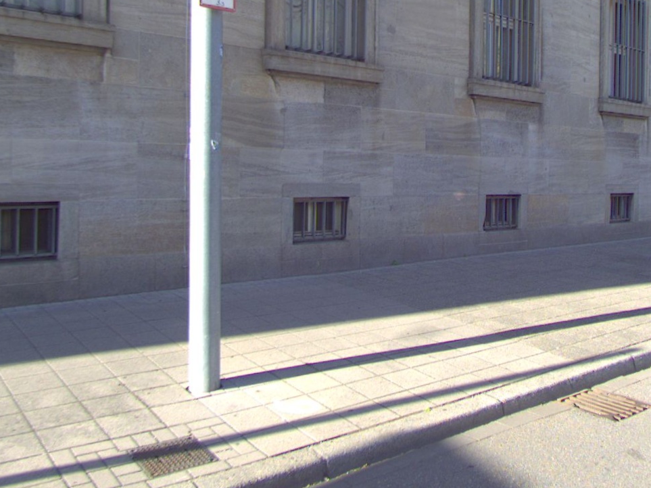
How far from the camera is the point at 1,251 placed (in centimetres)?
652

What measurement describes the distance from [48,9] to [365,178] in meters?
3.98

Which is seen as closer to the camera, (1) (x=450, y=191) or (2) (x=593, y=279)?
(2) (x=593, y=279)

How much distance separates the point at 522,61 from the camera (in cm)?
1006

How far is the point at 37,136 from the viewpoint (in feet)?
21.1

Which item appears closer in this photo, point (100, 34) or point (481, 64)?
point (100, 34)

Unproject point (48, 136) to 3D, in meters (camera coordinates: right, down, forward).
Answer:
(-2.53, -0.97, 6.46)

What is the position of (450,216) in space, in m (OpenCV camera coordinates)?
(1.79, -0.37, 9.45)

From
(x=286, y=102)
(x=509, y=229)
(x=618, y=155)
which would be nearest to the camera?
(x=286, y=102)

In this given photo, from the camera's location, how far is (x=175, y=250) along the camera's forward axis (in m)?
7.21

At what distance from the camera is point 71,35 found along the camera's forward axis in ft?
20.9

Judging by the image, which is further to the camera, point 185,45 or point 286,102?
point 286,102

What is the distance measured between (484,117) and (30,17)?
6.10 m

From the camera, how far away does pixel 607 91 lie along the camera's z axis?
11.3 metres

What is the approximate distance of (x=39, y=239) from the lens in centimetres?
667

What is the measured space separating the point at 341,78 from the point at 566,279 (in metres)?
3.61

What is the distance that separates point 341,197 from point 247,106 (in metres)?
1.74

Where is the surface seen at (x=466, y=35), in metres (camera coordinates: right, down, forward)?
(2.05, -2.90, 9.34)

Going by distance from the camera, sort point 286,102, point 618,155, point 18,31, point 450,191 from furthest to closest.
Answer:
point 618,155 > point 450,191 > point 286,102 > point 18,31

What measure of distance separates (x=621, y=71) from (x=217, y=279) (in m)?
9.14

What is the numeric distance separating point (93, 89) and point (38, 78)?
0.49 meters

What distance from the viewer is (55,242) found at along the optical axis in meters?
6.73

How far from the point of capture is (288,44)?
7.69 meters
